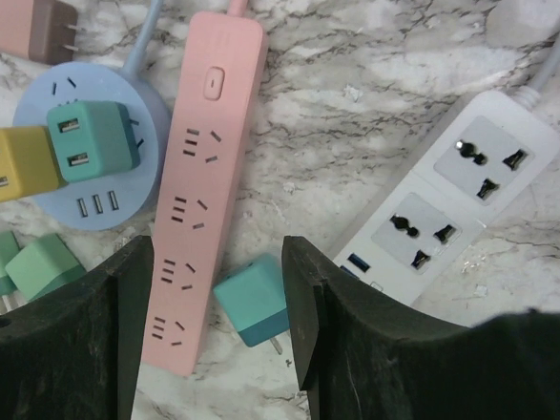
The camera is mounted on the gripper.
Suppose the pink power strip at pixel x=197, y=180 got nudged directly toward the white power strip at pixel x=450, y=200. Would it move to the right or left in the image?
Right
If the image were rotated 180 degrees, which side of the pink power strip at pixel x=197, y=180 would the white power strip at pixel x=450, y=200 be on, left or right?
Left
